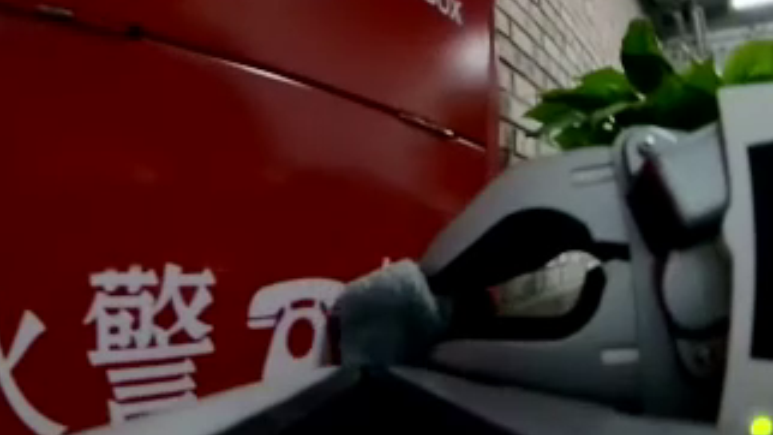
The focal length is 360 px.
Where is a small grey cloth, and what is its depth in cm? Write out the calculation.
Pixel: (392, 316)
Endpoints: (337, 319), (442, 307)
Span in the image = √((442 − 337)² + (319 − 307)²) = 106 px
Real span ≈ 4.3 cm
Depth = focal length × real span / span in the image = 360 × 4.3 / 106 = 14.6 cm
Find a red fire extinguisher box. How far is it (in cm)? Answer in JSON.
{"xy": [147, 63], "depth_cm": 10.4}
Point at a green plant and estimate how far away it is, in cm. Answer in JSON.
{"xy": [567, 106], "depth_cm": 52.3}
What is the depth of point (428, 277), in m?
0.151
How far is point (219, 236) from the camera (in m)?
0.119
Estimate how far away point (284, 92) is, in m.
0.137
